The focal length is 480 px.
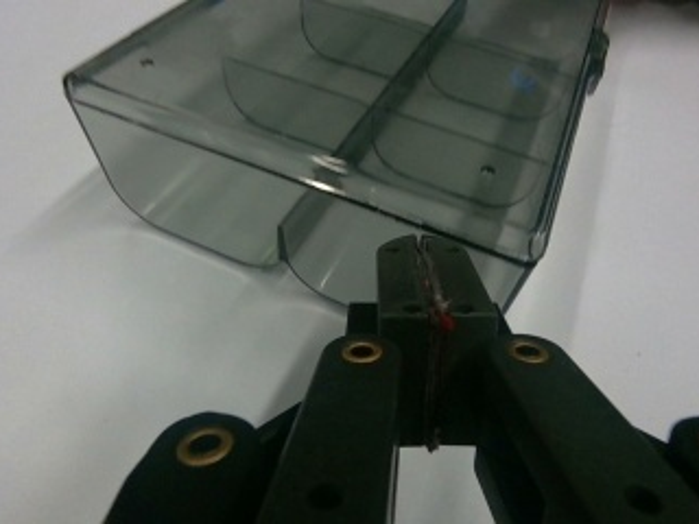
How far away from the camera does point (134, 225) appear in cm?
15.9

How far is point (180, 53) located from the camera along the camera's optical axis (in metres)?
0.15

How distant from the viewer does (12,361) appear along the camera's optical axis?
0.13 metres

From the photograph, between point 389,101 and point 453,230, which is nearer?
point 453,230

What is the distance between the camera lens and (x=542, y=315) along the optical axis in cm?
14.5

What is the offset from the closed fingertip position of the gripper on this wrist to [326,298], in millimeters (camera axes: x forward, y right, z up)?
(31, -22, -3)

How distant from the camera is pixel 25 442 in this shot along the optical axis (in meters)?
0.12

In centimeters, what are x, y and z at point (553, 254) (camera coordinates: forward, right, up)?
(16.0, 7.1, 0.3)

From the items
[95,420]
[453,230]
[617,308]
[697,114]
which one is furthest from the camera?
[697,114]

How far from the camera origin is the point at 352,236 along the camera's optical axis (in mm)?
116

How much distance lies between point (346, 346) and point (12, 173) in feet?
0.52

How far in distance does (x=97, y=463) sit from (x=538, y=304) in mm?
128

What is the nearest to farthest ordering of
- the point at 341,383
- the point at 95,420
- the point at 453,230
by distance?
the point at 341,383 → the point at 453,230 → the point at 95,420

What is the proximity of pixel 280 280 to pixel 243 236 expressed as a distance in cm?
1.8

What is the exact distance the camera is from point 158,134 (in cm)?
11.7

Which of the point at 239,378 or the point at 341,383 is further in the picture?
the point at 239,378

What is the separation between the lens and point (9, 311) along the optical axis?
138 mm

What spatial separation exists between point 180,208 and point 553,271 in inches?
4.73

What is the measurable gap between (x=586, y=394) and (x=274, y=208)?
0.274ft

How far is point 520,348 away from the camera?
73mm

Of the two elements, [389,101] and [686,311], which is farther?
[389,101]

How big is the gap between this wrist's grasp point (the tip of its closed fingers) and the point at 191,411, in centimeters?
6.4

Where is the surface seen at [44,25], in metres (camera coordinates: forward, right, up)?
(0.234, -0.146, 0.114)

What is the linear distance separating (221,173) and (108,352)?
0.06 meters

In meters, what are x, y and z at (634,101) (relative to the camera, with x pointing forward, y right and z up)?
(0.222, 0.139, 0.078)

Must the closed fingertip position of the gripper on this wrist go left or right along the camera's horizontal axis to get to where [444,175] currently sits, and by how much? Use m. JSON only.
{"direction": "right", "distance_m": 0.020}

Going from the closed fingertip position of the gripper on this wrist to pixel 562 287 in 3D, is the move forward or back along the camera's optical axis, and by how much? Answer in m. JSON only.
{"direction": "forward", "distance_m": 0.039}
